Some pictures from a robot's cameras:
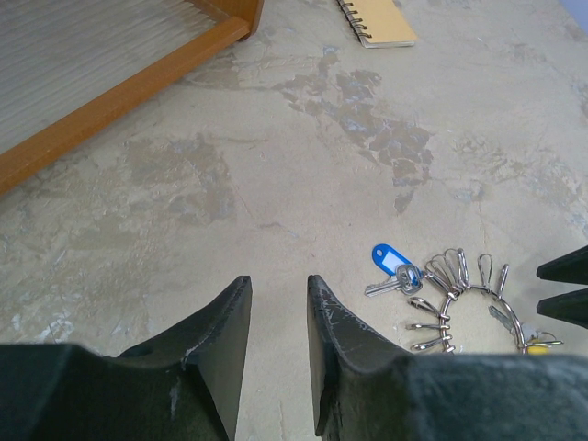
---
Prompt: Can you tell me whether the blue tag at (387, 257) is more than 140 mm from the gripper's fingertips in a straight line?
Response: yes

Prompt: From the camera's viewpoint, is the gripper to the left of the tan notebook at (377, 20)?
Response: yes

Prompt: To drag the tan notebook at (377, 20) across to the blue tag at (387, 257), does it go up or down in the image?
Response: down

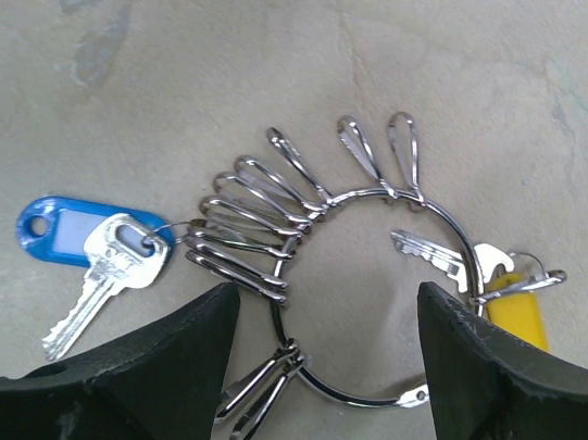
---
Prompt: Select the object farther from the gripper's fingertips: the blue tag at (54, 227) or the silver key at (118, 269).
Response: blue tag

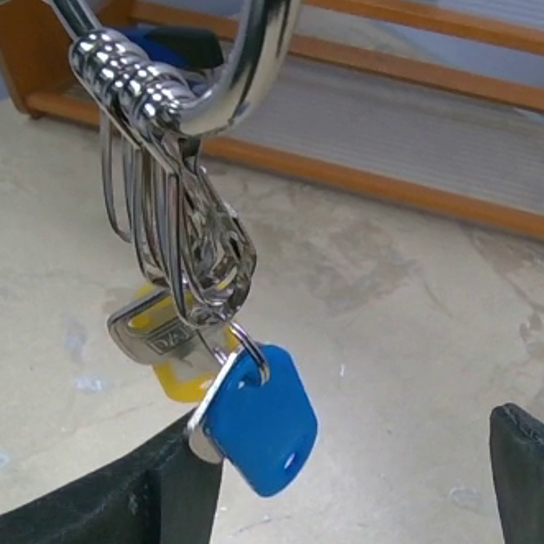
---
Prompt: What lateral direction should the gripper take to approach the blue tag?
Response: left

